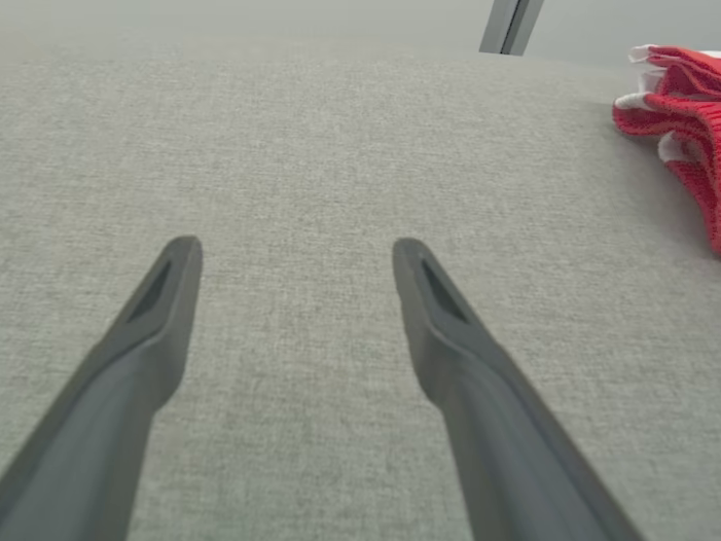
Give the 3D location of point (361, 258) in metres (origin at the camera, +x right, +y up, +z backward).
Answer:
(0.001, 0.005, -0.194)

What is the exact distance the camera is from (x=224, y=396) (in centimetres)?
15.1

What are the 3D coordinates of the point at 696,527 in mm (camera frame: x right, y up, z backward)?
(91, -69, -148)

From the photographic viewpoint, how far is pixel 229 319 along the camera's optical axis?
0.552 ft

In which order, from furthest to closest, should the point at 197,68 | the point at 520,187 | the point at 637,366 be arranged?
the point at 197,68, the point at 520,187, the point at 637,366

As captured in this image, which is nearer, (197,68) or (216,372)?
(216,372)

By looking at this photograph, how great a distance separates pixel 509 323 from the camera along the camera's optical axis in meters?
0.183

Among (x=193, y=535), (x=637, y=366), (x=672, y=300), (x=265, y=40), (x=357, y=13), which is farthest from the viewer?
(x=357, y=13)

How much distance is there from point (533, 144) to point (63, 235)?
0.227m

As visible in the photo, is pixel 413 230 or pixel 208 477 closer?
pixel 208 477

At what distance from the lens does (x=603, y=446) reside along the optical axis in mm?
158

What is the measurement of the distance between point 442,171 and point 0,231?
19.0cm

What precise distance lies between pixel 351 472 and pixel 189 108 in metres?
0.203

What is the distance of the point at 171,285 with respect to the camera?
8.8 centimetres

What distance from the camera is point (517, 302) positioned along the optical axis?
189 millimetres

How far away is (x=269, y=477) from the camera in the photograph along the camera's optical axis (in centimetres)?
13.9

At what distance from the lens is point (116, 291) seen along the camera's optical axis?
16.9cm

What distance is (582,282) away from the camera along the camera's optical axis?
0.659ft

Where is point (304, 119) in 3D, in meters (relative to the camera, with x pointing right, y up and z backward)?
(-0.029, 0.081, -0.261)

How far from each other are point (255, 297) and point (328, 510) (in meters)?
0.071

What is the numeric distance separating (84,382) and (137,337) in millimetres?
10
